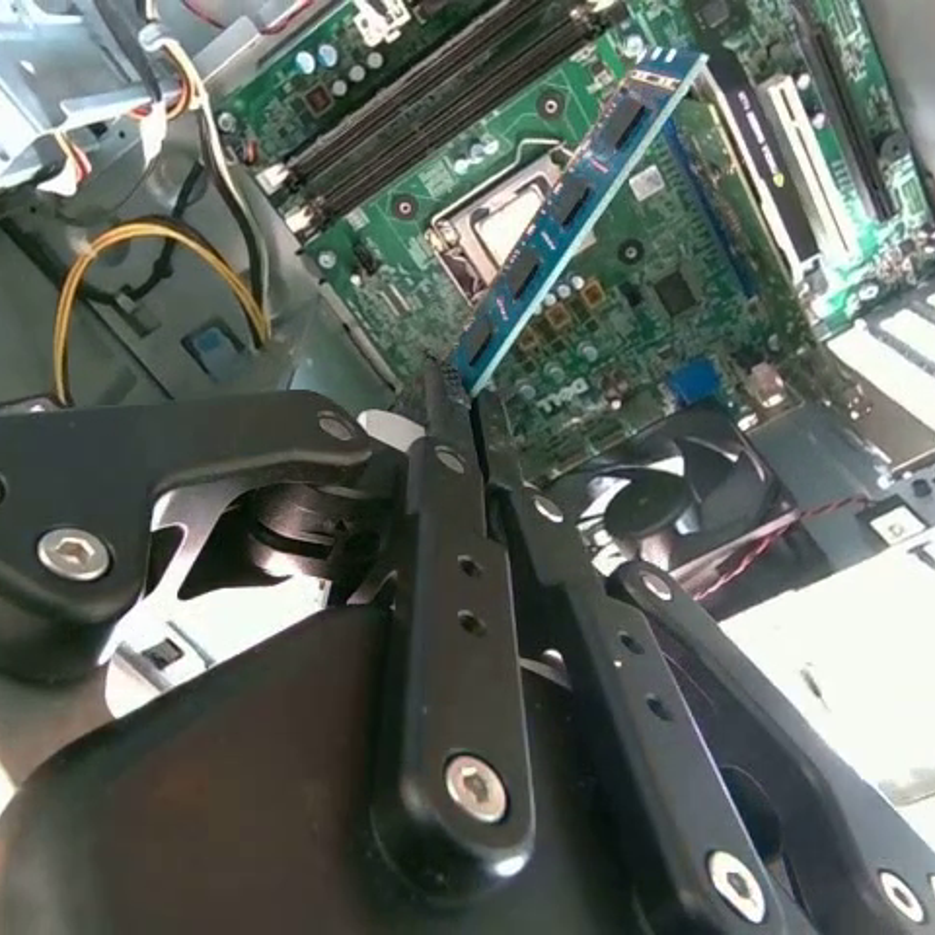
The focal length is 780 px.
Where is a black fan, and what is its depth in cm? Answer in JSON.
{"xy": [700, 495], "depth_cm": 29.6}
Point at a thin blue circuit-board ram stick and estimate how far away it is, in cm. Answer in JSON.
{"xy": [653, 88], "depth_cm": 15.1}
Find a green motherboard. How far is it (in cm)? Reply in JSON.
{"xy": [678, 291], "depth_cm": 36.0}
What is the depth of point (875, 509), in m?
0.261
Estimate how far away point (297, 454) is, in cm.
10.7
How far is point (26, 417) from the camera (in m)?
0.089
